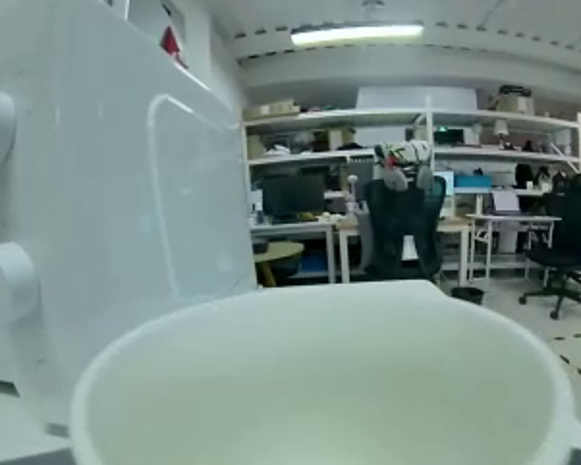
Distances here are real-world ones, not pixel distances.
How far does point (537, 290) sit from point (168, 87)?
358.3 centimetres

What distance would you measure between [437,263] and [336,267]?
1.178 m

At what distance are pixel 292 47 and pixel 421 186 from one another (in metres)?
2.632

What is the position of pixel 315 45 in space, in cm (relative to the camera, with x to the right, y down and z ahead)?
(25.3, -226.3, 336.0)

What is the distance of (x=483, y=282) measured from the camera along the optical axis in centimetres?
284.0

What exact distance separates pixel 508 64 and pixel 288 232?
11.758ft

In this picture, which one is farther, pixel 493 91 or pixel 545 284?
pixel 493 91

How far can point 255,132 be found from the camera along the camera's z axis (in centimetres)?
340.2

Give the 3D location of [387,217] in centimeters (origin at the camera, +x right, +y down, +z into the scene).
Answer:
(60.5, -11.1, 180.2)

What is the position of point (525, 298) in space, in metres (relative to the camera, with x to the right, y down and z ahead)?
(2.267, 0.532, 2.238)

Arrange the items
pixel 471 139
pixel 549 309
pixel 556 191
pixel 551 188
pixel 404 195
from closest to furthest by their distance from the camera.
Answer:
1. pixel 404 195
2. pixel 549 309
3. pixel 556 191
4. pixel 551 188
5. pixel 471 139

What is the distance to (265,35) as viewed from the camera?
326.3 centimetres

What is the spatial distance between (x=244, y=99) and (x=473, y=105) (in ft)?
10.478

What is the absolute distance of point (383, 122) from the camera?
10.836ft

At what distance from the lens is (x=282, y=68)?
11.830 ft

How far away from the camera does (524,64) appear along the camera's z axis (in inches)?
118.91

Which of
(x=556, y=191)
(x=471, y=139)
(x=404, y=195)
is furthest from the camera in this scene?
(x=471, y=139)

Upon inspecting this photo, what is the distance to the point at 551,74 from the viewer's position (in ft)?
9.655

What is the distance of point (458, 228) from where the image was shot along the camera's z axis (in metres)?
1.989

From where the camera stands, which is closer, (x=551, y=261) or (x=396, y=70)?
(x=551, y=261)

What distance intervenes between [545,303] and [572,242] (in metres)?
0.695

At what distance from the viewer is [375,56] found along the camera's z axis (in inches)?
134.18

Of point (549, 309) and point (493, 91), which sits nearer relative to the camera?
point (549, 309)
